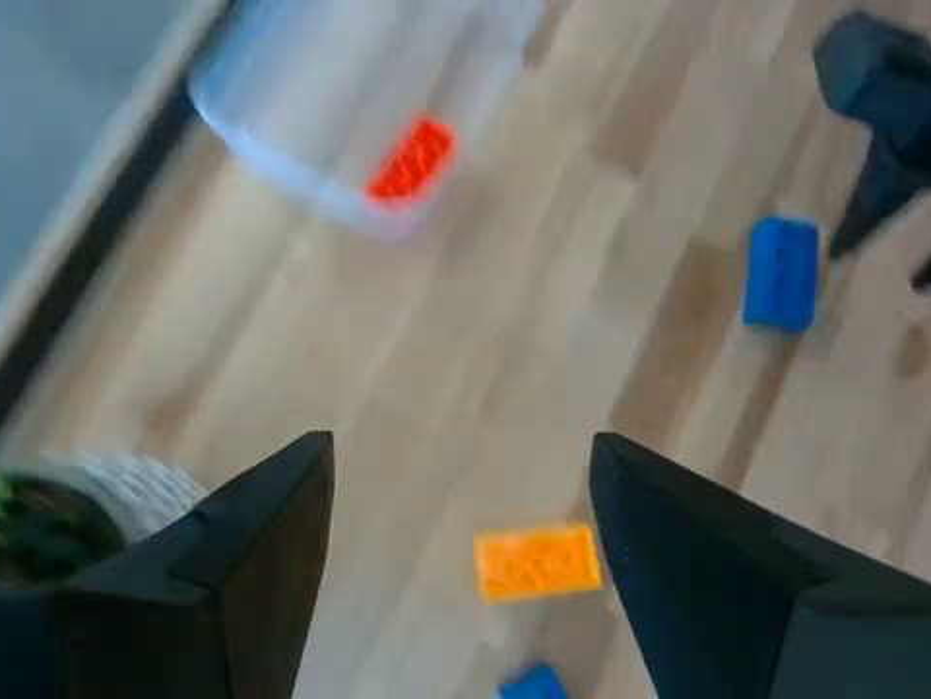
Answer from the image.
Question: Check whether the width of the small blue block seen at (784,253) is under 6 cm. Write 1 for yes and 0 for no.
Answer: 1

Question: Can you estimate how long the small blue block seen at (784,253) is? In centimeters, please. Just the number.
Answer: 6.6

